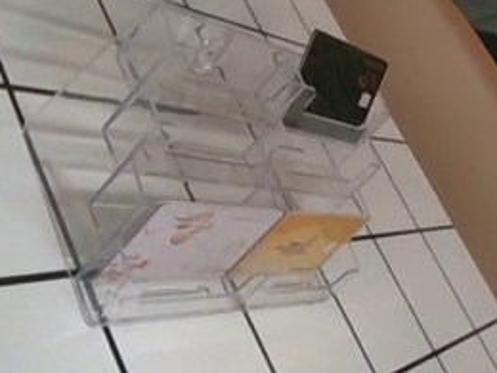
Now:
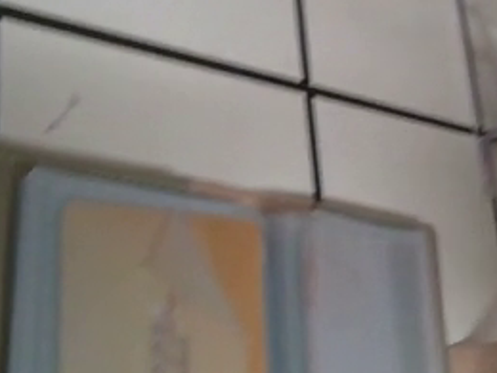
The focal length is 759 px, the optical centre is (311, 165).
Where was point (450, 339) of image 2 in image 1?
out of view
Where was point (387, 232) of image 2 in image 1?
out of view
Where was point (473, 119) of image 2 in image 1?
[67, 261]
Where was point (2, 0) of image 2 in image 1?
out of view
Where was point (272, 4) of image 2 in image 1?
out of view
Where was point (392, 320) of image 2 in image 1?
out of view
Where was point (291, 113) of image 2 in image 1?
out of view
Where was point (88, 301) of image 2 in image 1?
out of view
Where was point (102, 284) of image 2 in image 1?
out of view
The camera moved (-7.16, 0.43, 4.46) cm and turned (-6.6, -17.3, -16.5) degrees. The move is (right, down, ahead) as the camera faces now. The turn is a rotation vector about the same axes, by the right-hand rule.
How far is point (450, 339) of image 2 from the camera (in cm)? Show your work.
Same point in image 1: out of view, so can't triangulate
Depth ≈ 25.5 cm
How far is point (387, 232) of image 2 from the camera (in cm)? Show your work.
Same point in image 1: out of view, so can't triangulate
Depth ≈ 23.1 cm
